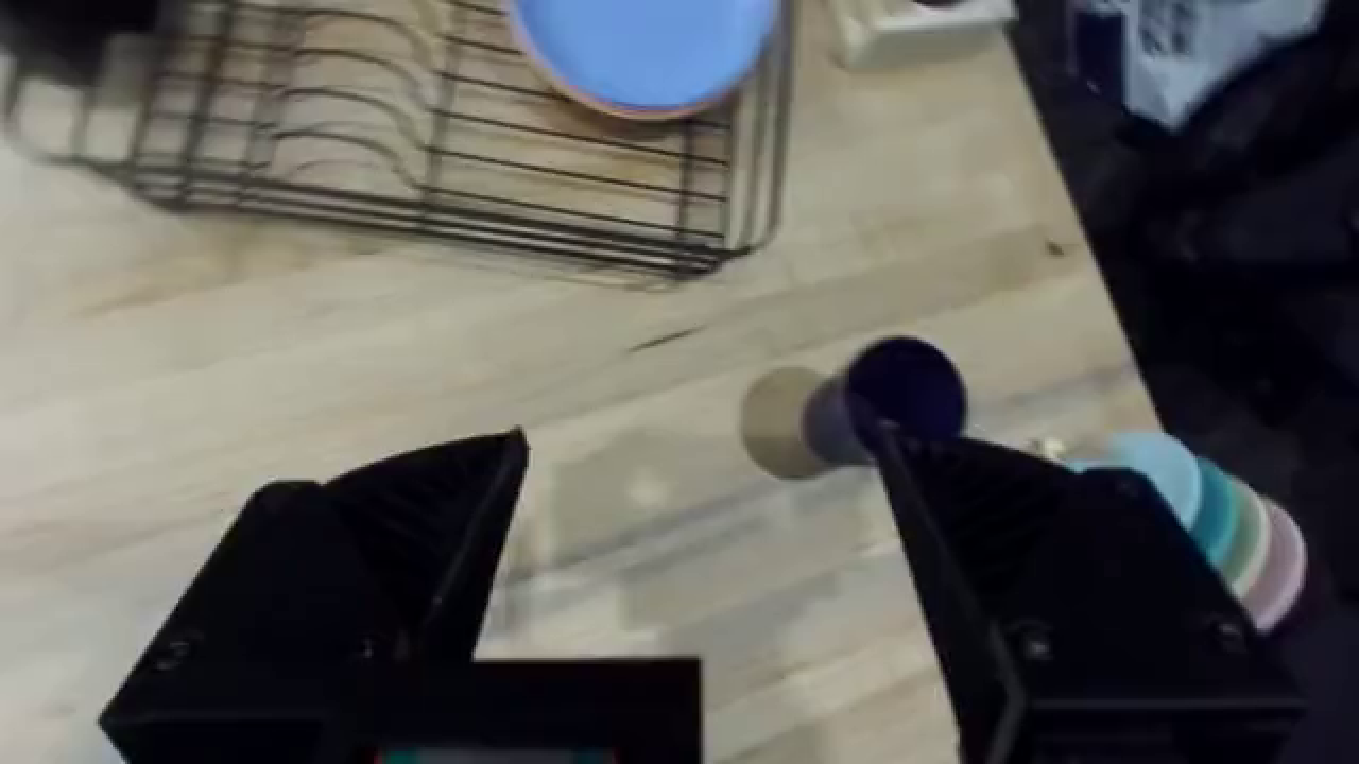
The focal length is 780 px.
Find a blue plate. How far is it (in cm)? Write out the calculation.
Pixel: (648, 54)
Edge pixels: (531, 55), (759, 55)
Size in the image = 759 − 531 = 228 px
Actual size ≈ 14.7 cm
Depth = focal length × actual size ÷ size in the image = 780 × 14.7 ÷ 228 = 50.3 cm
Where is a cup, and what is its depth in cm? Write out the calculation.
Pixel: (899, 385)
Edge pixels: (804, 424), (958, 375)
Size in the image = √((958 − 804)² + (424 − 375)²) = 162 px
Actual size ≈ 9.9 cm
Depth = focal length × actual size ÷ size in the image = 780 × 9.9 ÷ 162 = 47.7 cm
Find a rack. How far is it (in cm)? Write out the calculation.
Pixel: (351, 113)
Edge pixels: (75, 139), (784, 139)
Size in the image = 784 − 75 = 709 px
Actual size ≈ 45.8 cm
Depth = focal length × actual size ÷ size in the image = 780 × 45.8 ÷ 709 = 50.4 cm
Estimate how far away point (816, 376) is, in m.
0.535
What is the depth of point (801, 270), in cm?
54.9
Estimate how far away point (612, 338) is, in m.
0.514
